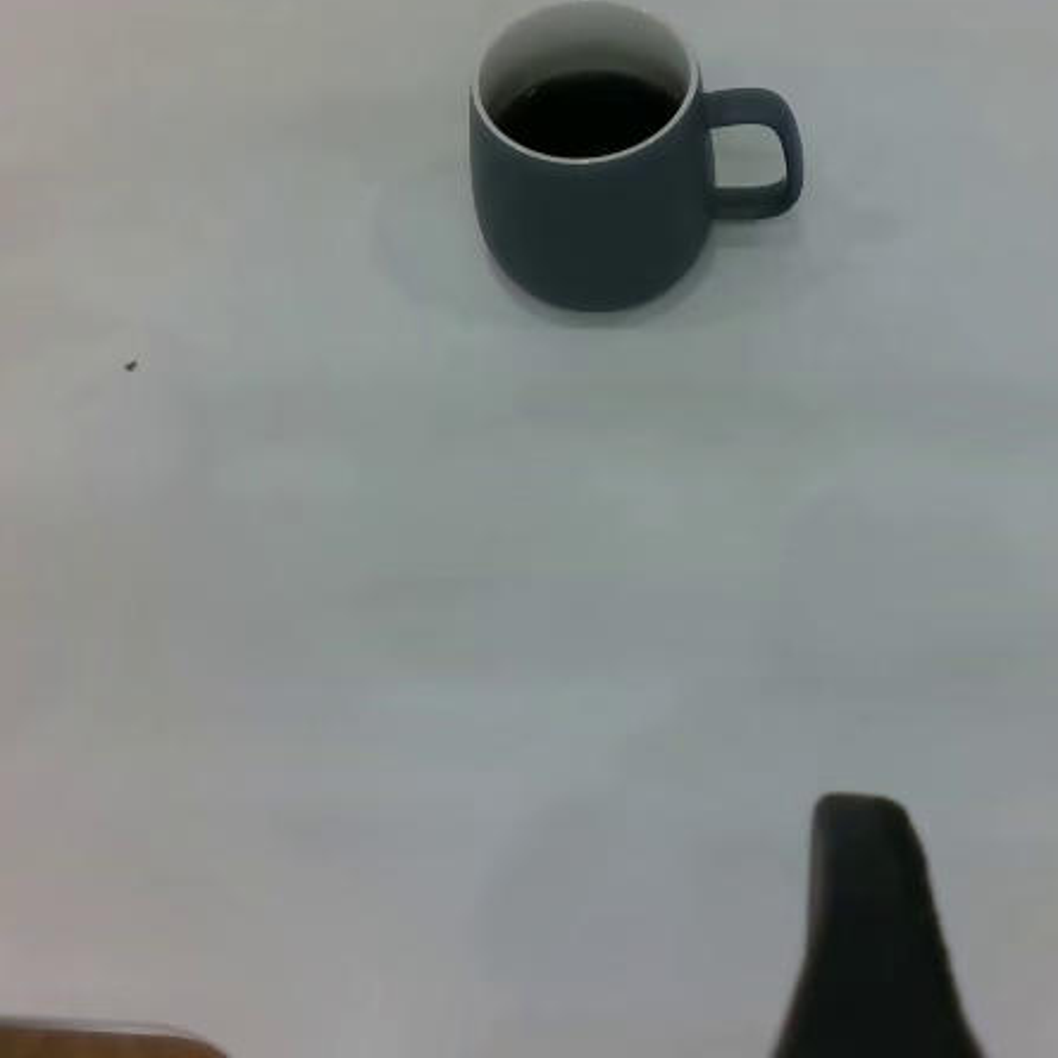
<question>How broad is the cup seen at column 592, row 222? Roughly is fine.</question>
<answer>around 4 inches</answer>
